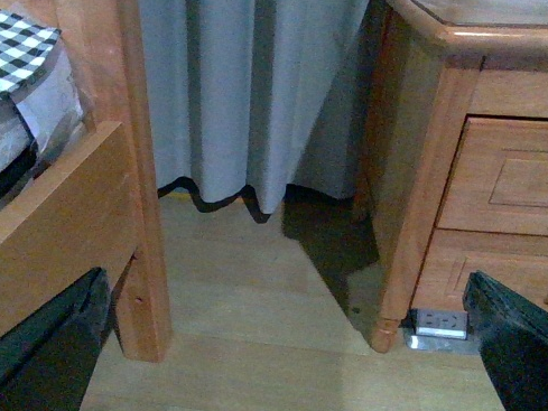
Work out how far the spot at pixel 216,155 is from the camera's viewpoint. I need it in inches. The camera is 35.5 in from the spot at pixel 216,155.
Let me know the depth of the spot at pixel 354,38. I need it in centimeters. That's 80.4 cm.
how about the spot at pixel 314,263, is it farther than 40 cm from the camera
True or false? true
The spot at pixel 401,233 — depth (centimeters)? Its depth is about 56.8 cm.
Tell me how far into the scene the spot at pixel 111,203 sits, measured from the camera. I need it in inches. Roughly 17.0 in from the viewpoint.
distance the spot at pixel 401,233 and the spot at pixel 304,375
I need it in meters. They're about 0.265 m apart.
